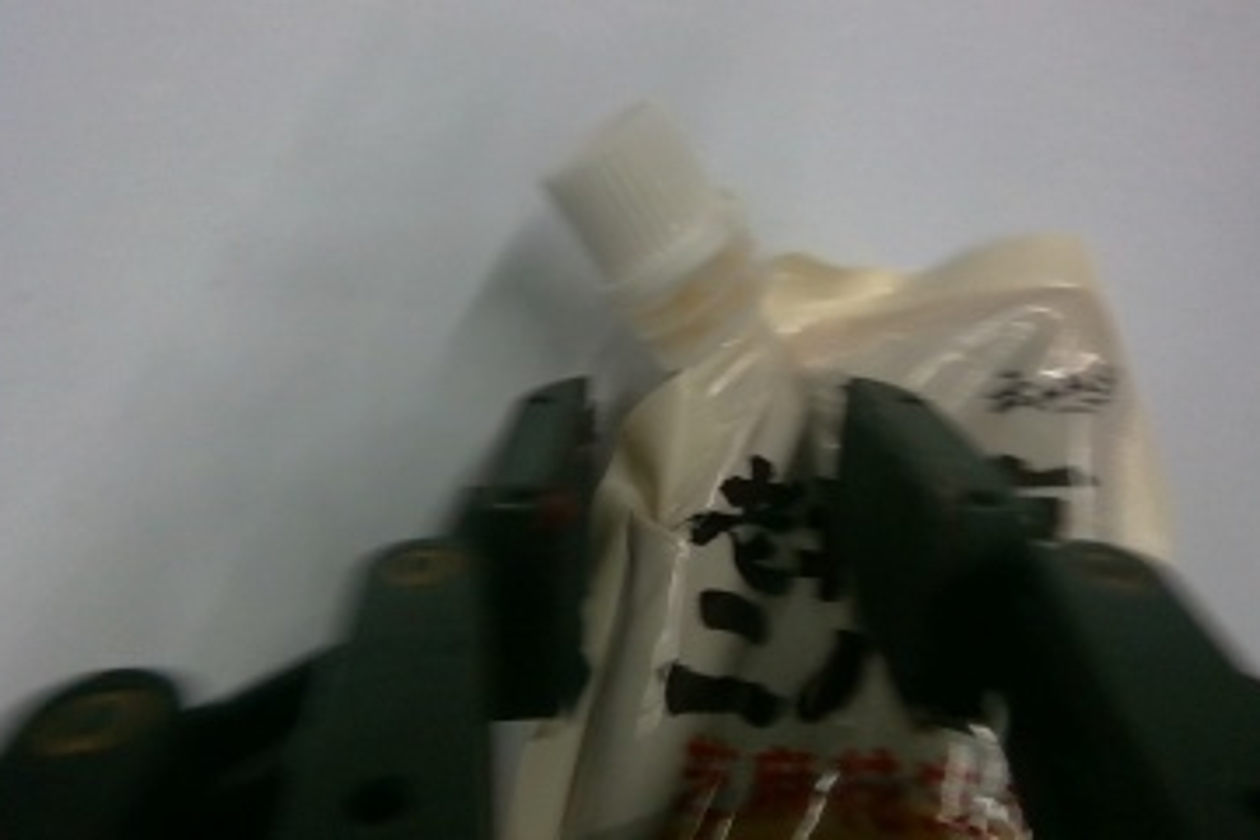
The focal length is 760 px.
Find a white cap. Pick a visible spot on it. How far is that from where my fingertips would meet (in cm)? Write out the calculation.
Where the fingertips would meet: at (712, 470), depth: about 11.4 cm
White cap: at (649, 215), depth: about 8.6 cm
Ahead = object depth - fingertip depth = 8.6 - 11.4 = -2.8 cm
Right of the fingertips: about -0.9 cm
Down from the fingertips: about -3.1 cm
Straight-line distance = sqrt(ahead^2 + right^2 + down^2) = sqrt((-2.8)^2 + (-0.9)^2 + (-3.1)^2) = 4.3 cm
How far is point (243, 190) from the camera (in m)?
0.120
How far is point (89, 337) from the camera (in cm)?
11.4
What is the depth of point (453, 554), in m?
0.067
